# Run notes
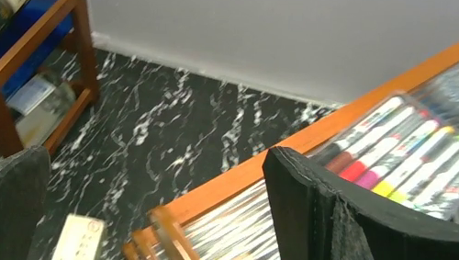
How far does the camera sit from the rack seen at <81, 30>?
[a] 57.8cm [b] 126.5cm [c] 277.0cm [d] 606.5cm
a
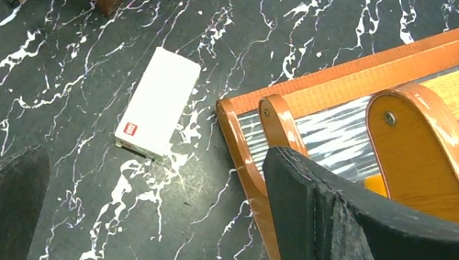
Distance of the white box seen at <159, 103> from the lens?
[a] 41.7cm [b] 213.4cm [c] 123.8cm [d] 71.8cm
a
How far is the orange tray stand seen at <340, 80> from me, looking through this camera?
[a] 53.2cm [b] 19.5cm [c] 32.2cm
c
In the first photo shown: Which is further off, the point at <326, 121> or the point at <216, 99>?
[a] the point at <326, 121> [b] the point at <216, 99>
b
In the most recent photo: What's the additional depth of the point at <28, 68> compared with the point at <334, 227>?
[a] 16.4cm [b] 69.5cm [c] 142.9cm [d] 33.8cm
d
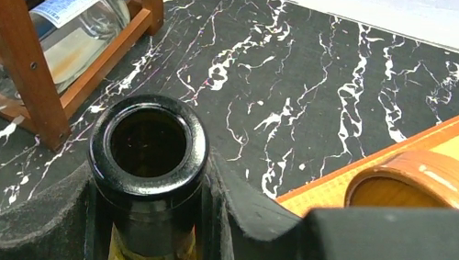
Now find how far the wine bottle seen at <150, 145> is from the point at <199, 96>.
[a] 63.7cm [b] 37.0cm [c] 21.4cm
b
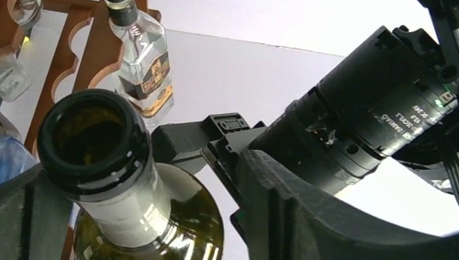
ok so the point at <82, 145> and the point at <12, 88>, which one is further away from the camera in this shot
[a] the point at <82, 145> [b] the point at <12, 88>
b
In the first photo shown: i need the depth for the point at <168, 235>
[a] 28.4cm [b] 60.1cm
a
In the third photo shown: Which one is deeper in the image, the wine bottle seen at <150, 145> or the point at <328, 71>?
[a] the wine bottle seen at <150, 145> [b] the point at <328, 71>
b
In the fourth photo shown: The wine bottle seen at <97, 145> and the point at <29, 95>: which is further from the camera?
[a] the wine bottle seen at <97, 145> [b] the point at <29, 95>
b
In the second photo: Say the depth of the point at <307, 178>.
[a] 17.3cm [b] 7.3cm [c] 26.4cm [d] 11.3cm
d
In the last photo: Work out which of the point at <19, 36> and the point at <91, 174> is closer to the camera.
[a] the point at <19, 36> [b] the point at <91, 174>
b
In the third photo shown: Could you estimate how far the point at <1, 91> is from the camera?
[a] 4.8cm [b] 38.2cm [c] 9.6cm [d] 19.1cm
b
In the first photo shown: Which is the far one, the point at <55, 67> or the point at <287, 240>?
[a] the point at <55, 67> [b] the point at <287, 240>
a
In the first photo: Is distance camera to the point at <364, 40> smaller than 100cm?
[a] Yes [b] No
a
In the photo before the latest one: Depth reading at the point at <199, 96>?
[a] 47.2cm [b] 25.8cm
a
